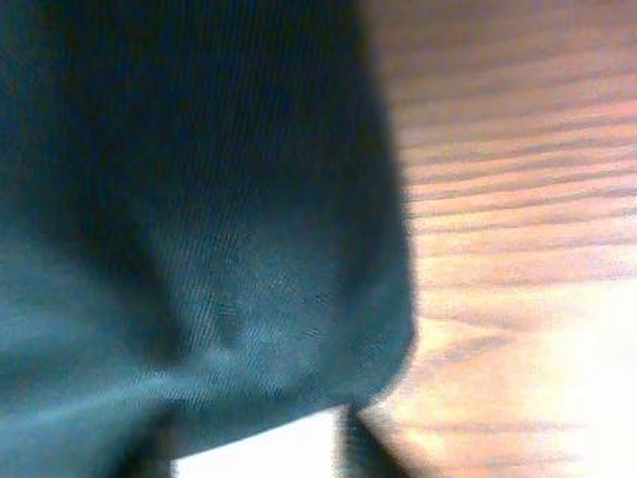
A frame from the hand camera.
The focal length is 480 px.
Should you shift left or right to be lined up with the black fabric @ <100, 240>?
left
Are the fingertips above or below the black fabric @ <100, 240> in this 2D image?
below
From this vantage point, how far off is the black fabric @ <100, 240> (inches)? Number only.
4.8
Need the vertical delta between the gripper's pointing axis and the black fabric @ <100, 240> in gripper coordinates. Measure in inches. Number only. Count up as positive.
1.0
